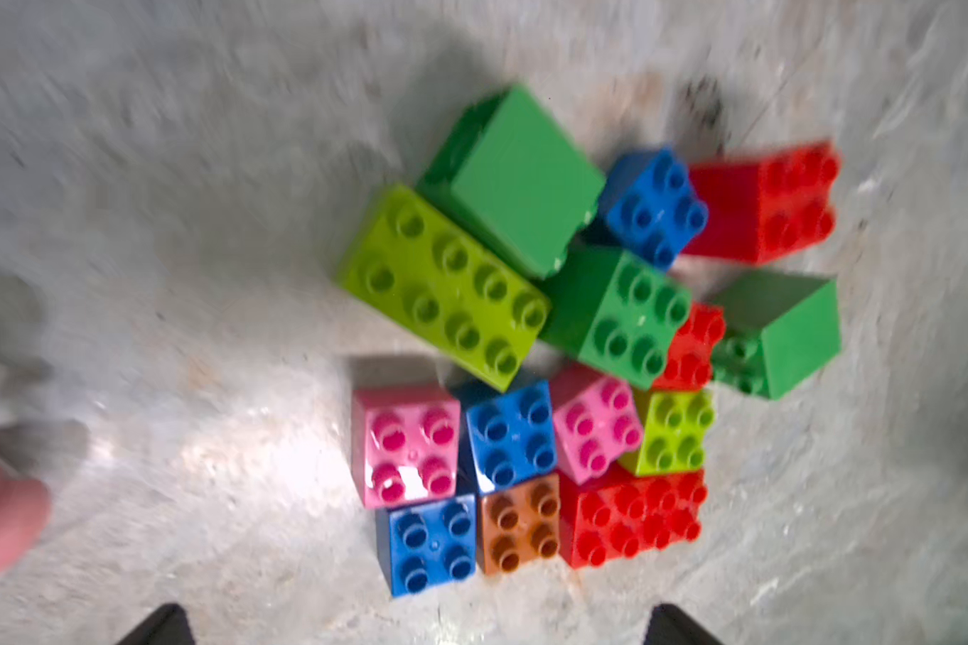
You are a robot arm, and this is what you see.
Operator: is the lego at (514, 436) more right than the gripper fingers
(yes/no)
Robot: Yes
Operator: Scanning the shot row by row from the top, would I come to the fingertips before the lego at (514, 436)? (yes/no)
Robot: No
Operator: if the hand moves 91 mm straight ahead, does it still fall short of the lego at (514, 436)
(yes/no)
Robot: No
